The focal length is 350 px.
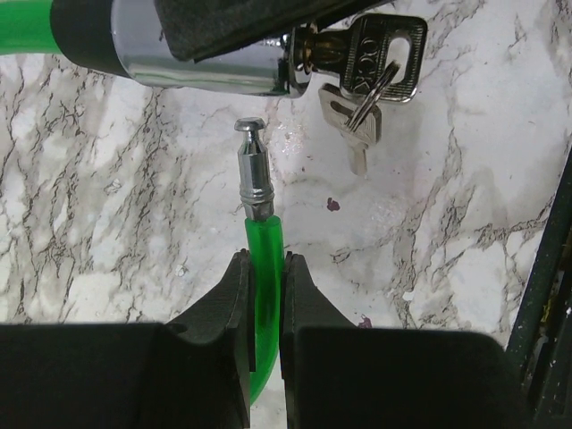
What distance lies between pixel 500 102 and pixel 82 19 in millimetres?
255

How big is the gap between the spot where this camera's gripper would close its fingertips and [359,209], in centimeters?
9.9

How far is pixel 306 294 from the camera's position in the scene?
3.79 inches

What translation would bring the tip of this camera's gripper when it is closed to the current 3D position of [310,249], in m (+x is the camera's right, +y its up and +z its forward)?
(0.021, -0.001, 0.077)

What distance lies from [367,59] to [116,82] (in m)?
0.212

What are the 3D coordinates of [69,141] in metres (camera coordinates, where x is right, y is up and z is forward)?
(-0.142, 0.050, 0.224)

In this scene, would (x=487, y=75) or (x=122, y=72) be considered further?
(x=487, y=75)

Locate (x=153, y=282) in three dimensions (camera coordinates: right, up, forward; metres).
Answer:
(-0.086, -0.040, 0.220)

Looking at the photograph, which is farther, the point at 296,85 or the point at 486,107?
the point at 486,107

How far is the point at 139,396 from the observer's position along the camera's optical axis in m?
0.031

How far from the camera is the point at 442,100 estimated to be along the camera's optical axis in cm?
23.7

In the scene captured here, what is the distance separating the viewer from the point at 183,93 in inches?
9.05

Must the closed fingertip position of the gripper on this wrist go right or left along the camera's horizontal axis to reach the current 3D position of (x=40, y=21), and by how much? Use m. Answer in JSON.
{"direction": "left", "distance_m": 0.050}

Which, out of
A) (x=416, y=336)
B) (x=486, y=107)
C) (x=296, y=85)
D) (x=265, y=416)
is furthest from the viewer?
(x=486, y=107)

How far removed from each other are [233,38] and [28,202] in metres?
0.225

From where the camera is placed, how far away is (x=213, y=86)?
74 millimetres

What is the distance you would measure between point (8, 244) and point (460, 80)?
316mm

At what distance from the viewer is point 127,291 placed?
21.9cm

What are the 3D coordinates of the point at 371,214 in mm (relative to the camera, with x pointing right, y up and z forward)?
(54, 3, 229)

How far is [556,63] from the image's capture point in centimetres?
24.3

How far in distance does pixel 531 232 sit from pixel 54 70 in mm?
335

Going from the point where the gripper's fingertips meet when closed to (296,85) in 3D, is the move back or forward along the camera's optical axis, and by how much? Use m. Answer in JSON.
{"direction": "back", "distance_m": 0.077}

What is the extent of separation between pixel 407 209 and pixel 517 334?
0.360 ft

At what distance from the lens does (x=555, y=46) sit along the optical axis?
244 millimetres

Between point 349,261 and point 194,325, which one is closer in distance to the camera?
point 194,325

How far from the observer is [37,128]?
0.224m

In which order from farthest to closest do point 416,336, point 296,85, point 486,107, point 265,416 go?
point 486,107 → point 265,416 → point 296,85 → point 416,336
